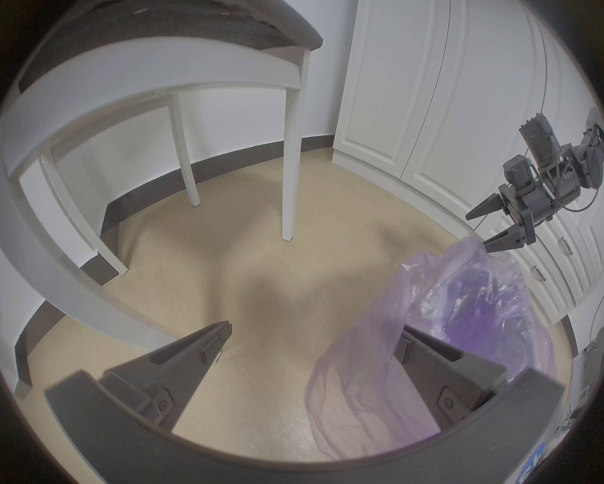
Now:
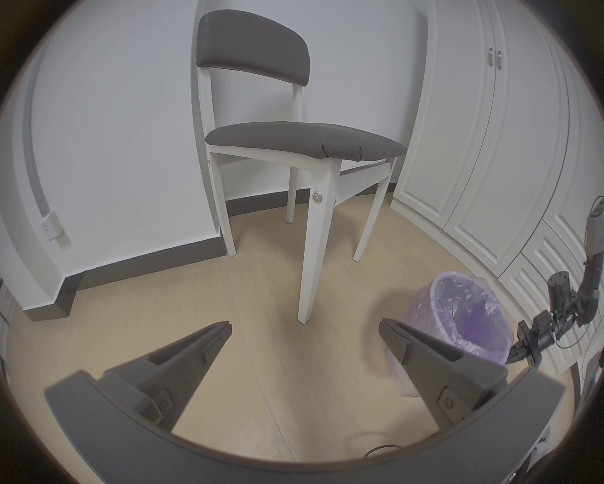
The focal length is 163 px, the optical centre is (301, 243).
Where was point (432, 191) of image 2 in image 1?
[380, 133]
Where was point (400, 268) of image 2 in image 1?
[352, 237]
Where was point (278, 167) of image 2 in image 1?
[170, 137]
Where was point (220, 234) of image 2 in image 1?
[97, 252]
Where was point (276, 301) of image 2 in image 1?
[175, 332]
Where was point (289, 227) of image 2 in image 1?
[195, 212]
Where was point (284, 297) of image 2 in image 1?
[185, 323]
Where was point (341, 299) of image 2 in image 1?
[267, 308]
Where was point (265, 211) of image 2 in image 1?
[168, 199]
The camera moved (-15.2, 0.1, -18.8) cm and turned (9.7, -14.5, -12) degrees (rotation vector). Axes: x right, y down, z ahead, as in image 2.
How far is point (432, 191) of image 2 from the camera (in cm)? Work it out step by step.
In image 1: (380, 133)
Lens distortion: too large to triangulate
Depth by eye ≈ 72.9 cm
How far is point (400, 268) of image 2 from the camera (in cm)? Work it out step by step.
In image 1: (352, 237)
Lens distortion: too large to triangulate
Depth by eye ≈ 61.4 cm
